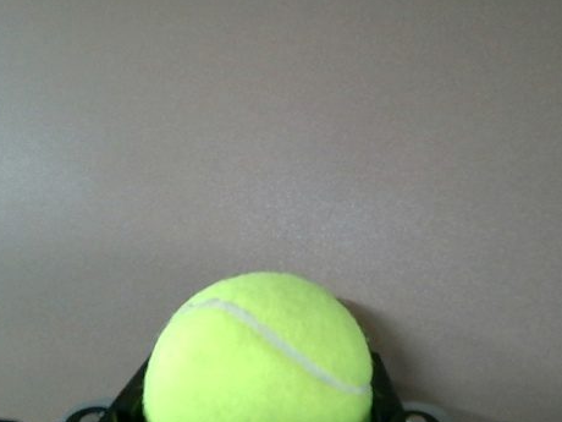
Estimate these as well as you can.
How far is pixel [307, 373] to pixel [95, 147] (inches)? No need to be exact. Format: JSON
Answer: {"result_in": 6}
I need to know if pixel [95, 147] is closer than 14 inches to the camera. Format: JSON
Answer: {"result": true}
So how far away from us is pixel [229, 127] in this picture (inches)? No need to be exact. Format: JSON
Answer: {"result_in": 7}
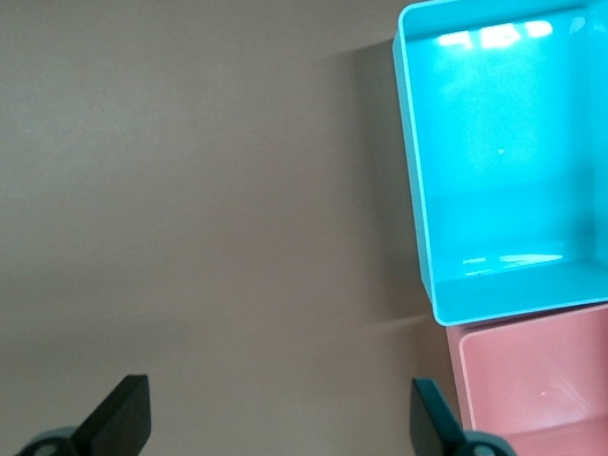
How far is pixel [238, 210] to pixel [106, 320] (inches)? No need to be exact. Format: JSON
Answer: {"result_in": 9}
I need to know if pixel [299, 189] is closer than 8.7 inches to the camera. Format: JSON
Answer: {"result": false}
So how far away from us is pixel [243, 447] in this picture (inches)? No need to be exact. Format: JSON
Answer: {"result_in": 25}
